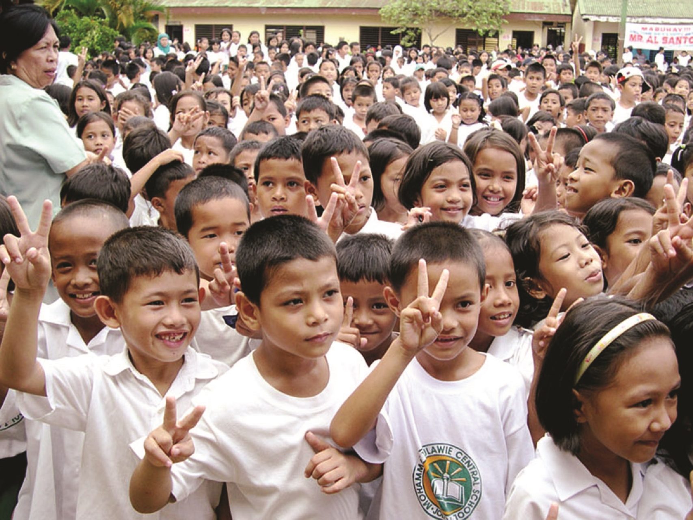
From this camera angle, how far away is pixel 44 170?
3.18 metres

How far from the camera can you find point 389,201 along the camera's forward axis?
3.66 metres

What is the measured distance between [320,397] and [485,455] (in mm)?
449

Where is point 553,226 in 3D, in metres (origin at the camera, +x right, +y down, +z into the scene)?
(0.70, -0.11, 2.48)

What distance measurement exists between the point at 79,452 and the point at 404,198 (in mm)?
1714

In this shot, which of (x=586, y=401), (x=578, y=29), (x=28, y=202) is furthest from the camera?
(x=578, y=29)

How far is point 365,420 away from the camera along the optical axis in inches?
66.7

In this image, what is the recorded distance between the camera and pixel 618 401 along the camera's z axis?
1566mm

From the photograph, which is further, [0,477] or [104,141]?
[104,141]

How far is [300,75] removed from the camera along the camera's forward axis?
415 inches

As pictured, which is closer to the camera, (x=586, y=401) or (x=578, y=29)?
(x=586, y=401)

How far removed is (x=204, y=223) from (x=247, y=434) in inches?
44.7

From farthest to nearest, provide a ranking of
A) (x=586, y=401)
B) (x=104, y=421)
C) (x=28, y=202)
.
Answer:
(x=28, y=202)
(x=104, y=421)
(x=586, y=401)

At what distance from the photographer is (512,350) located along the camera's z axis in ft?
7.63

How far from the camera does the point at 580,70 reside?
54.3 ft

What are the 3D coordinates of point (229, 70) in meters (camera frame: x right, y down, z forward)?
(-1.74, -2.80, 10.90)

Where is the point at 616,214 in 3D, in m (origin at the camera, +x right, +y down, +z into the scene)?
(0.99, -0.17, 2.69)

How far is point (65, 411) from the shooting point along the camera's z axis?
191 cm

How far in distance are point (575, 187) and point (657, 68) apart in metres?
13.6

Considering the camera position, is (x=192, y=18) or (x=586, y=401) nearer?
(x=586, y=401)

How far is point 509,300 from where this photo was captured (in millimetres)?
2275

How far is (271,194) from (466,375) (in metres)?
1.57

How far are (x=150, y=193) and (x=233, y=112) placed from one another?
4.12 metres
